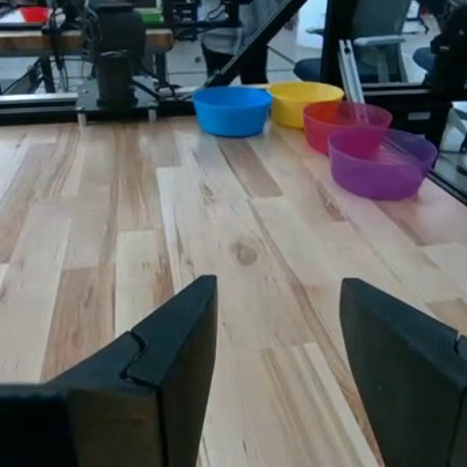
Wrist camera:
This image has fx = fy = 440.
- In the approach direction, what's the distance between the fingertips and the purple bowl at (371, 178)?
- Close to 35.4 cm.
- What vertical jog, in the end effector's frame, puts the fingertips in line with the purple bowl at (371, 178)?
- Move the gripper 5.1 cm down.
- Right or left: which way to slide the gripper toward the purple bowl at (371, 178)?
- The purple bowl at (371, 178)? right.
